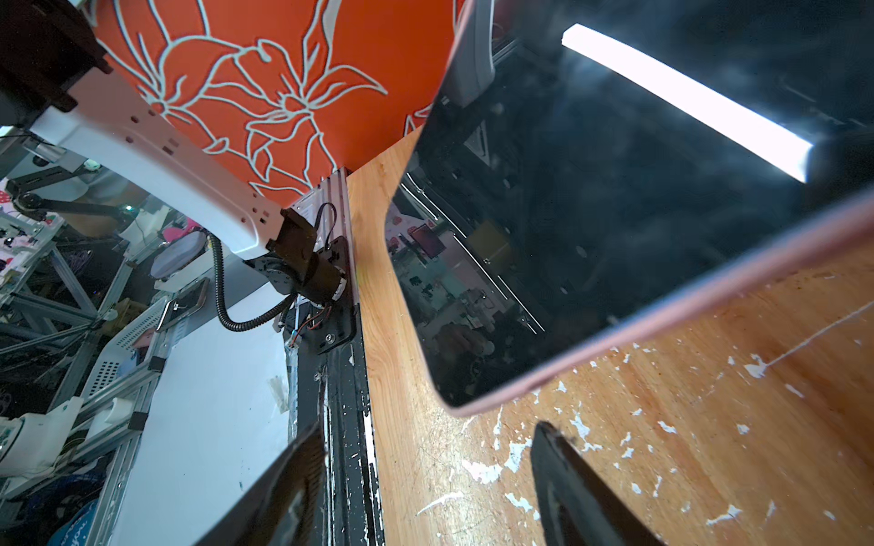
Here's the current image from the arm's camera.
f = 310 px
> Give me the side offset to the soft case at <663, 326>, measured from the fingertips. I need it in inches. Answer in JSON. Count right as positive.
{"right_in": 1.4}
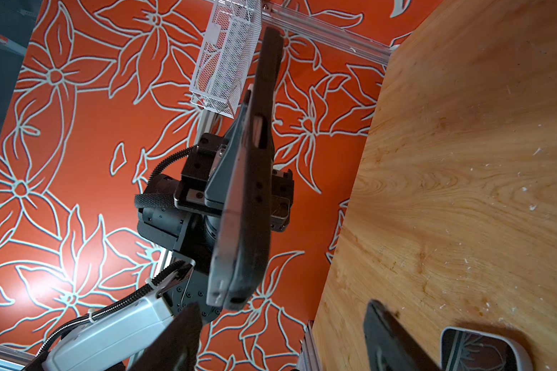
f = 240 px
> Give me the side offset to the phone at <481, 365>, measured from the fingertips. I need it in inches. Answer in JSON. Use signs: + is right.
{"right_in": 6.2}
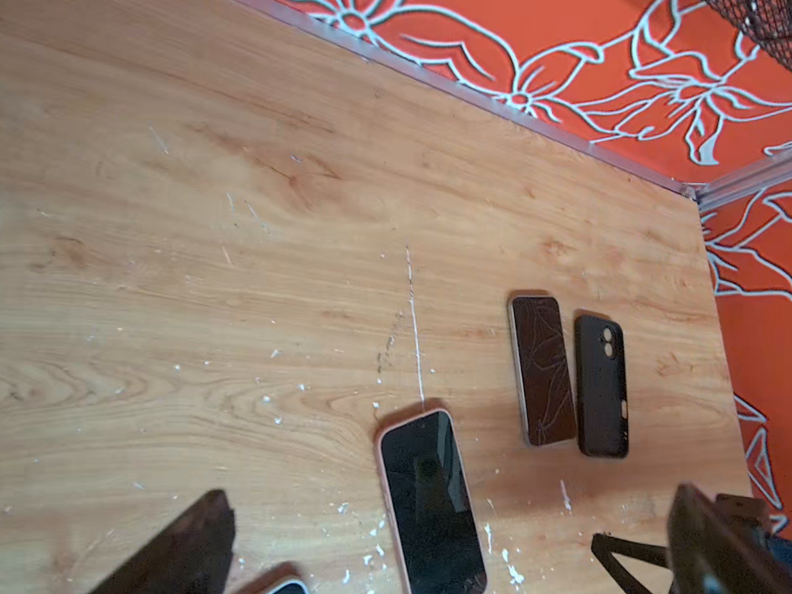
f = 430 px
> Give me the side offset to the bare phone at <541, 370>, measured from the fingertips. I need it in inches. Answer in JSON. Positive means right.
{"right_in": 4.3}
